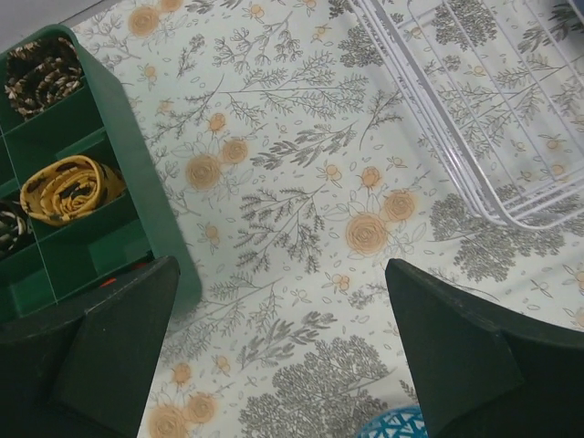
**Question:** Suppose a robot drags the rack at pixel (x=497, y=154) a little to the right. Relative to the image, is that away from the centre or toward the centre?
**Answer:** Away from the centre

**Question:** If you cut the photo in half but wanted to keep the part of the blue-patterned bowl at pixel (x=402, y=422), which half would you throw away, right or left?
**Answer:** Left

